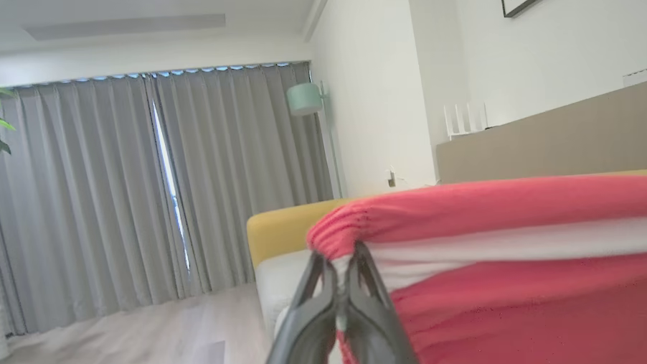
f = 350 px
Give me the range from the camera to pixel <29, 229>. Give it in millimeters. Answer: Approximately 2838 millimeters.
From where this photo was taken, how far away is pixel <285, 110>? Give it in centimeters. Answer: 345.6 centimeters or so.
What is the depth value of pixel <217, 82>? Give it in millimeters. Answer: Close to 3337 millimeters.
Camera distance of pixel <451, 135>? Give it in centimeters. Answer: Roughly 166.4 centimeters from the viewpoint.
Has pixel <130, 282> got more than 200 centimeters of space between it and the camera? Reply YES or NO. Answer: YES
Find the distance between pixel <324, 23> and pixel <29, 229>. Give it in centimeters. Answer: Approximately 290.4 centimeters.
